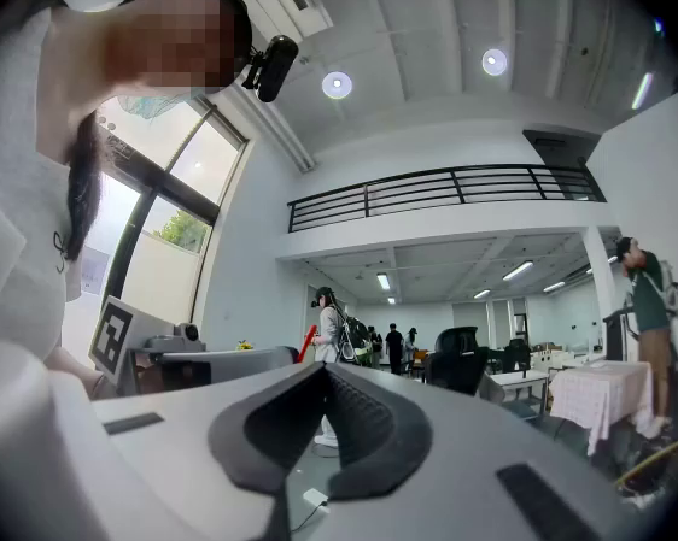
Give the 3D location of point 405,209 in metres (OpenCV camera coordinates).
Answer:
(1.066, -0.979, 2.745)

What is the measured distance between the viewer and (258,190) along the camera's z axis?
282.9 cm

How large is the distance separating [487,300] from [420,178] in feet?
13.514

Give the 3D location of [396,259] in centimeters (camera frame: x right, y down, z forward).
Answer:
(112.3, -21.5, 349.4)

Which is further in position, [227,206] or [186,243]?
[227,206]

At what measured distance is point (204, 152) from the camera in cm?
213.3

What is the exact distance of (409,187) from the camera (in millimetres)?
2819

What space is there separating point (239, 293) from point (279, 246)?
1192 mm

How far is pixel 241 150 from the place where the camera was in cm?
275.7

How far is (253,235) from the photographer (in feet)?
8.765

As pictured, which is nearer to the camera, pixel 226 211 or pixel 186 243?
pixel 186 243

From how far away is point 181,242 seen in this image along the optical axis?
190.4cm

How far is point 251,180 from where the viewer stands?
8.811 ft

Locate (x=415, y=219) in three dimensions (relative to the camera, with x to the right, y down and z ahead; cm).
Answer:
(107.3, -71.1, 241.5)

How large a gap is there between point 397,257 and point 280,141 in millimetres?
3400

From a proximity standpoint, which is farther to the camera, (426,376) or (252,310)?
(252,310)

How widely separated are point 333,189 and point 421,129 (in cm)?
230.5

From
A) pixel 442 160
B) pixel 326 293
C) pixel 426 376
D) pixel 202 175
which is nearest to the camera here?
pixel 426 376

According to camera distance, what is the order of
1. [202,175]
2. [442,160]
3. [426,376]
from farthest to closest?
[442,160] → [202,175] → [426,376]

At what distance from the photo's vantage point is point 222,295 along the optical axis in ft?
6.774

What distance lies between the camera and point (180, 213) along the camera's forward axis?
188.1 cm

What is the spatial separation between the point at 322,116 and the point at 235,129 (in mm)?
1783

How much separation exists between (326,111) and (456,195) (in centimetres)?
303.1
